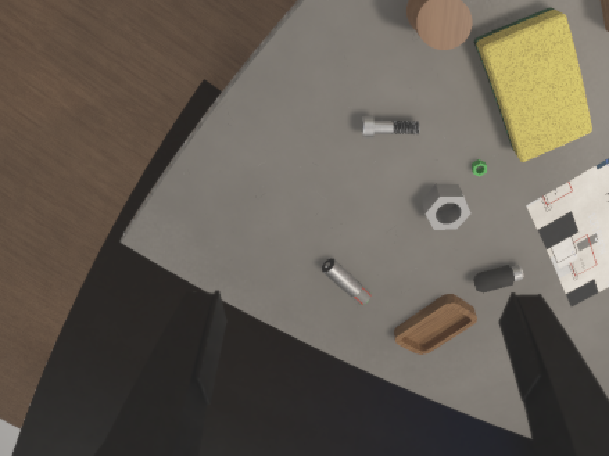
### What's the depth to the sponge near (536, 82)?
It's 29.6 centimetres away.

### In terms of distance to the camera, which is greater: the nut near (479, 171) or the cylinder near (439, 18)?
I think the nut.

### Which is nearer to the camera, would you say: the point at (522, 442) or the bolt near (387, 128)?
The bolt near (387, 128) is the nearer one.

